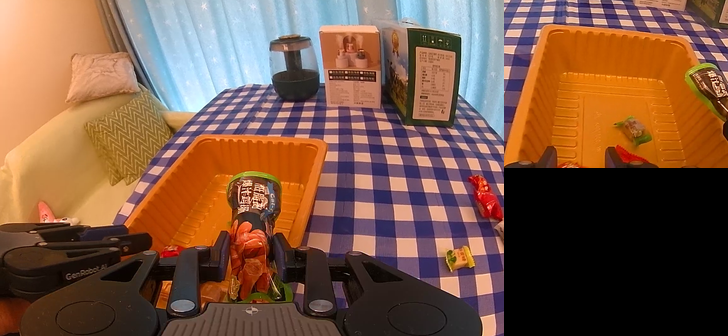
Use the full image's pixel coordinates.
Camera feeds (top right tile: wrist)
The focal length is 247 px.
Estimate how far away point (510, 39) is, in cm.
41.9
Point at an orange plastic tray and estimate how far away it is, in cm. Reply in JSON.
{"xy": [615, 35], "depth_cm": 33.4}
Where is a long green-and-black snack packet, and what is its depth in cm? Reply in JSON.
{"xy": [714, 94], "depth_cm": 17.9}
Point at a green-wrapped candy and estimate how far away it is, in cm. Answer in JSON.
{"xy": [633, 129], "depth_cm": 27.6}
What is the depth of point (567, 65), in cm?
35.7
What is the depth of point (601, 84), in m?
0.350
